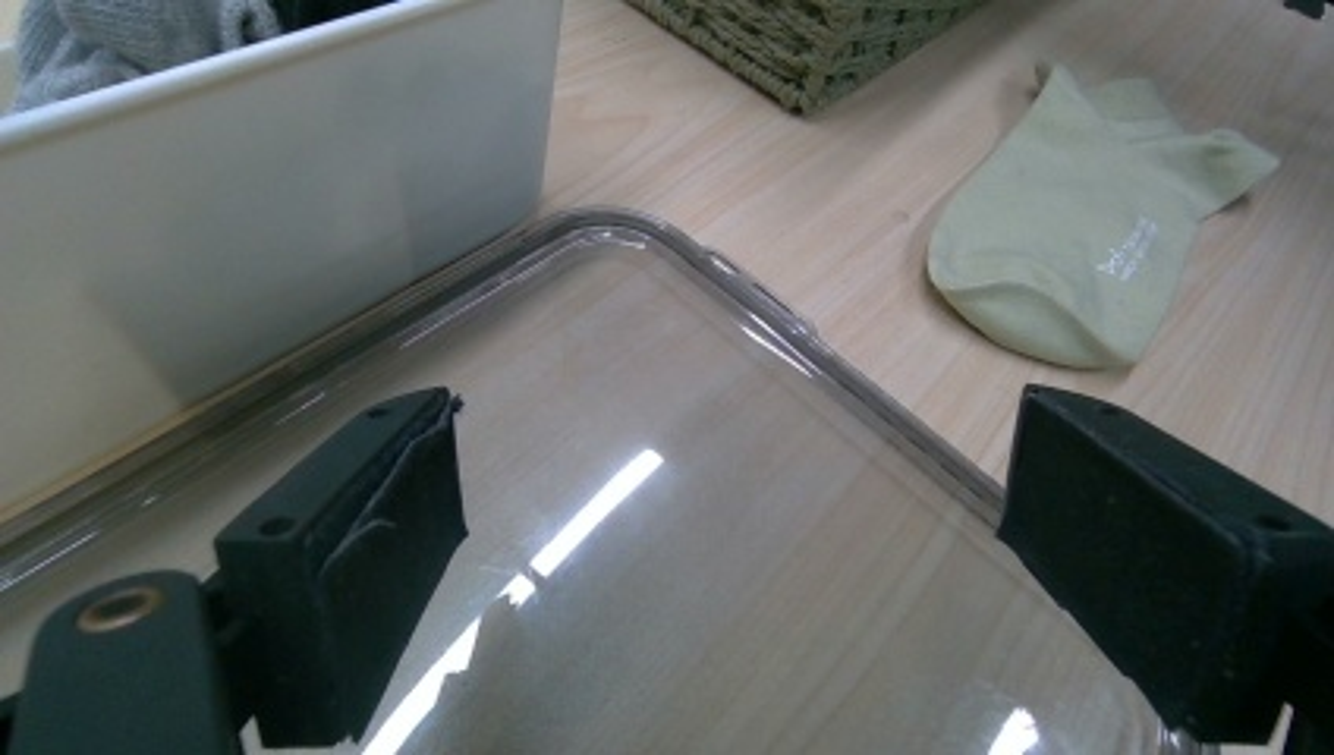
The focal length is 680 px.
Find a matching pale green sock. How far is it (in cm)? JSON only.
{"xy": [1061, 237], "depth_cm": 23.6}
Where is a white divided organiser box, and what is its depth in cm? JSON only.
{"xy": [253, 187], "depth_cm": 11.8}
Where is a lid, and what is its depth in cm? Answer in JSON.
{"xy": [734, 586], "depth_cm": 14.8}
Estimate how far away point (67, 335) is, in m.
0.11
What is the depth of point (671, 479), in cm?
16.0
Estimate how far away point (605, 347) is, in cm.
17.7
